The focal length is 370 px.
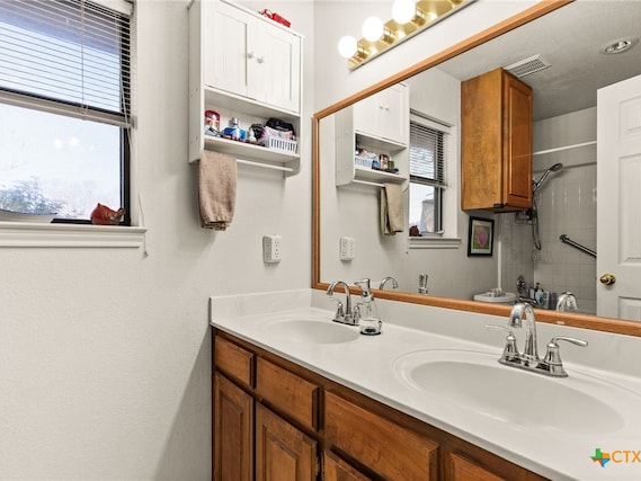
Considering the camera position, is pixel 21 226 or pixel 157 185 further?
pixel 157 185

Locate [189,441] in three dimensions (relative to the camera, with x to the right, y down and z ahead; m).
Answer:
(-0.57, 0.88, 1.60)

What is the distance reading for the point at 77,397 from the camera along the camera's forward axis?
135 centimetres

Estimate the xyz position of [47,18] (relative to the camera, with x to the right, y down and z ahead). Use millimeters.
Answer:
(-997, -813, 1357)

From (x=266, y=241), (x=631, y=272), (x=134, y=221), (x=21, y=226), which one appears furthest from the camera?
(x=266, y=241)

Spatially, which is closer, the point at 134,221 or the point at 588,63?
the point at 588,63

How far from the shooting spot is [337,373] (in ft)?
3.13

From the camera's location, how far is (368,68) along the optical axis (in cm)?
171

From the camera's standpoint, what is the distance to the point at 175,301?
1.56m

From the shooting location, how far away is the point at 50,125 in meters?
1.38

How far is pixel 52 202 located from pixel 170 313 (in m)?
0.60

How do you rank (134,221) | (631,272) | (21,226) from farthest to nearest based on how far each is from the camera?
(134,221) > (21,226) > (631,272)

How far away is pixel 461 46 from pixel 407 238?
748mm

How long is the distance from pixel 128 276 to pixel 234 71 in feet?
3.12

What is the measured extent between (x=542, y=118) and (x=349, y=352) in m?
0.93

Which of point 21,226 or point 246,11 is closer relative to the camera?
point 21,226

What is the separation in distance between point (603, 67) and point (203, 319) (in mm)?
1670

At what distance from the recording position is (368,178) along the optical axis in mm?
1735

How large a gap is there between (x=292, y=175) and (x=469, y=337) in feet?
3.66

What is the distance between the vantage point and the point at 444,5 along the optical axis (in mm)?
1374

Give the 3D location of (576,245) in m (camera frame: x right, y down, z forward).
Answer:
(0.73, 0.01, 1.04)

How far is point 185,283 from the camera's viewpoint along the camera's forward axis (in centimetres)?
158

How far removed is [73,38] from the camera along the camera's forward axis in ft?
4.61
